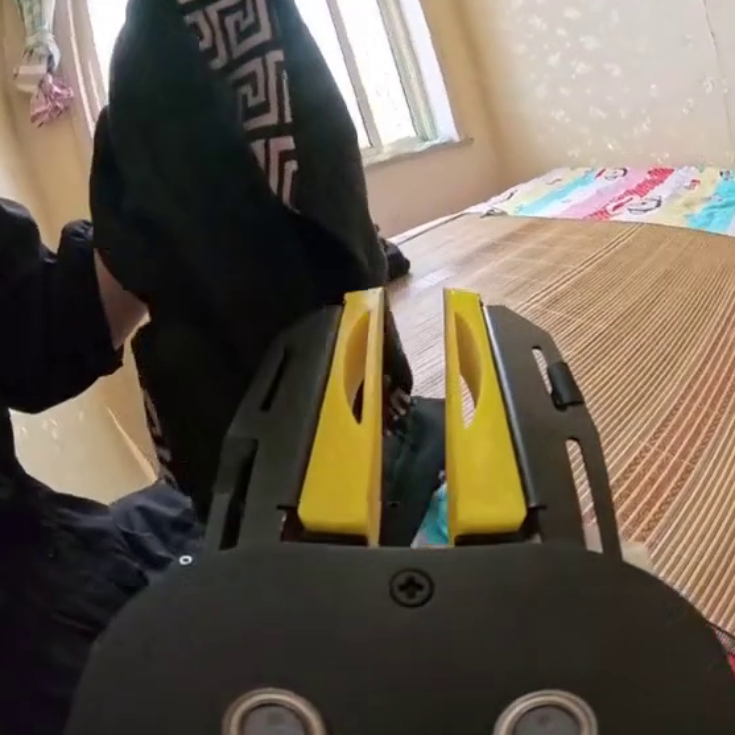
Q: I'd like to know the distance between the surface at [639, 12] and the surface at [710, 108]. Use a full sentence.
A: A straight line from the surface at [639, 12] to the surface at [710, 108] would be 0.507 metres long.
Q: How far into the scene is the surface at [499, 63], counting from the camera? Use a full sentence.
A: Seen from the camera, the surface at [499, 63] lies at a depth of 1.500 metres.
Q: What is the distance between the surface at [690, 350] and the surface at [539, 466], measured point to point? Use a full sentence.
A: Going straight from the surface at [690, 350] to the surface at [539, 466] covers 0.504 metres.
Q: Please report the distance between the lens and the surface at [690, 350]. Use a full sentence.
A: From the lens, the surface at [690, 350] is about 0.377 metres away.
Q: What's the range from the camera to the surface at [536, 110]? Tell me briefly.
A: The surface at [536, 110] sits 1.497 metres from the camera.
